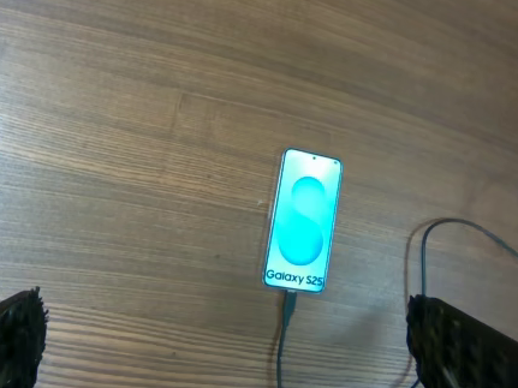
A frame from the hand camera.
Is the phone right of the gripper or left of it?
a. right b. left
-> a.
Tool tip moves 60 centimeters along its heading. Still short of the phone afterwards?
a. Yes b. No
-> b.
